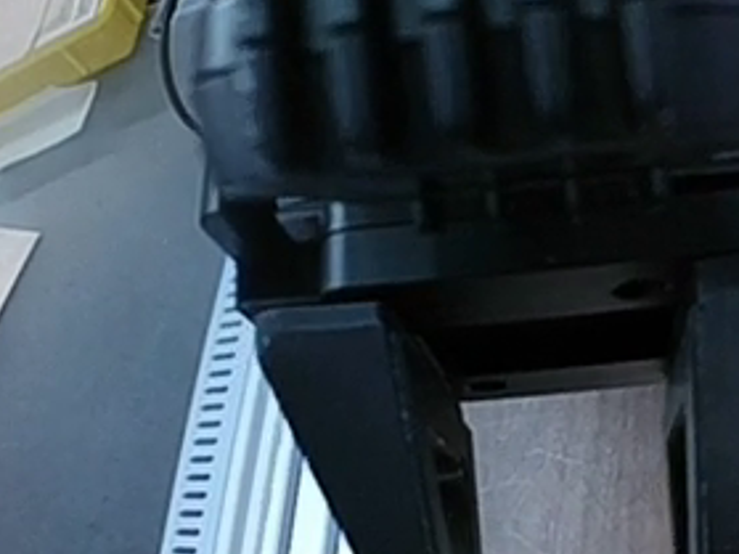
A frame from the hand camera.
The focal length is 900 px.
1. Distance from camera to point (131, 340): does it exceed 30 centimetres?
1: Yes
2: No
1
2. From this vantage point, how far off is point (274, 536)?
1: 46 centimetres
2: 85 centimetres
1
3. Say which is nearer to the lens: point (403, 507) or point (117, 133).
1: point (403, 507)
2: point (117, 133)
1
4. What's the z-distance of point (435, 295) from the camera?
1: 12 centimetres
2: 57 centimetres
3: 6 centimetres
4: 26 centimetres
1
